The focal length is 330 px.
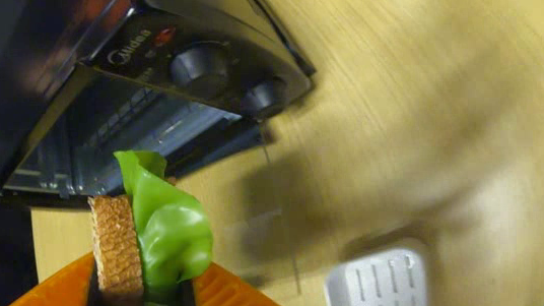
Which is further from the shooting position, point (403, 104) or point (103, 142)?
point (103, 142)

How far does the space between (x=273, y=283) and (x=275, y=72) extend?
0.21 metres

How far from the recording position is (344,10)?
0.890ft

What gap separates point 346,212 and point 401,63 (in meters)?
0.14

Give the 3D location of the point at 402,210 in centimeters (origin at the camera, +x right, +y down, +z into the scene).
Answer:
(10.7, 5.2, 24.7)

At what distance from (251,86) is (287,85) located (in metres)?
0.03

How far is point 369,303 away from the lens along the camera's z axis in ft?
0.76

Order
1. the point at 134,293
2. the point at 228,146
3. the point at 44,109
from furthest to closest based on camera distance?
1. the point at 228,146
2. the point at 44,109
3. the point at 134,293

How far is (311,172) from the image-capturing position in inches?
11.20

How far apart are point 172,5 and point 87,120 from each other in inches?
12.94

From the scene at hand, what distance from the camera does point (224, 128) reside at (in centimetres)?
30.7

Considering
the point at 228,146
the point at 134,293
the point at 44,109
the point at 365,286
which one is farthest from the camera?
the point at 228,146

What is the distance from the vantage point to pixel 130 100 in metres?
0.37

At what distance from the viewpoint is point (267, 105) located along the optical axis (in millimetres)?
230

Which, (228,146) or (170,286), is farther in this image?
(228,146)

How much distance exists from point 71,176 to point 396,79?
369 millimetres

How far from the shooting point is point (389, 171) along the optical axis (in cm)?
25.3

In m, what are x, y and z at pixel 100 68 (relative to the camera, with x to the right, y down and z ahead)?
(-0.087, -0.050, 0.150)

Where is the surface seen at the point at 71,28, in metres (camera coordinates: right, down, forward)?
(-0.113, -0.085, 0.157)

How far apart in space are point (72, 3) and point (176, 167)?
0.696 ft

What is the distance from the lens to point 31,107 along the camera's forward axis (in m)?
0.18

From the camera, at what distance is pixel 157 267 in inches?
4.35
